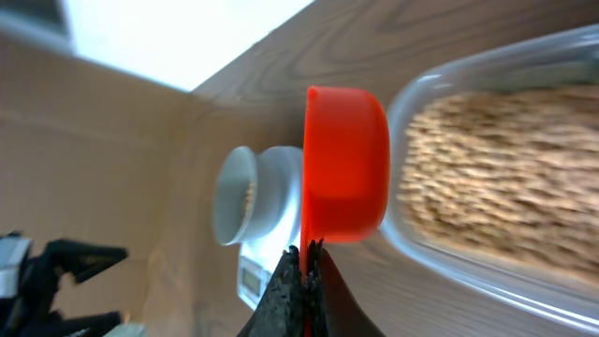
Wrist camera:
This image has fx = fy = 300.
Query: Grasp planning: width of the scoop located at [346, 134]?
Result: 29 millimetres
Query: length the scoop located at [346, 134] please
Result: 56 millimetres
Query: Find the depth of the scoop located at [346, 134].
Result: 99 millimetres
